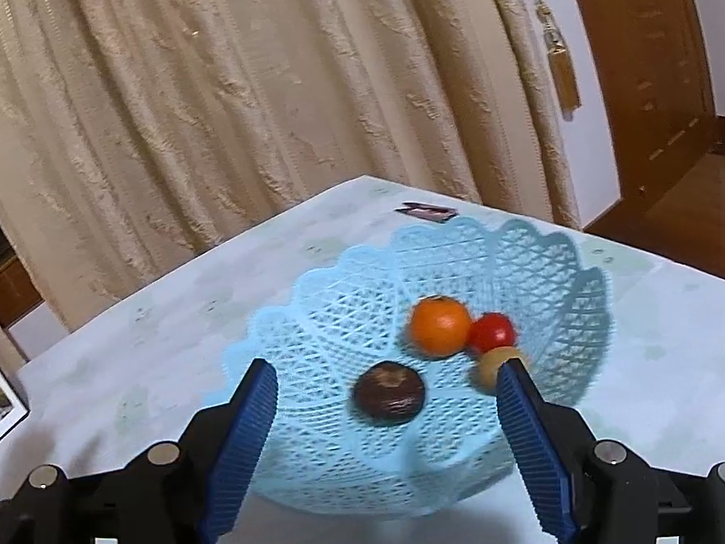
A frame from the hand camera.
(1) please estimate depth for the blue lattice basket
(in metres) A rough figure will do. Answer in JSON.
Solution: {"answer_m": 0.21}
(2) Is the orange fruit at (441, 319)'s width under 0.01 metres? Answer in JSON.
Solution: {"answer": false}
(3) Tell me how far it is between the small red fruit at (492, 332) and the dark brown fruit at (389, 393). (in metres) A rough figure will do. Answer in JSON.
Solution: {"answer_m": 0.07}
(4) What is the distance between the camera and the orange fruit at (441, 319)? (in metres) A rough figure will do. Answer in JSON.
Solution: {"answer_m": 0.25}
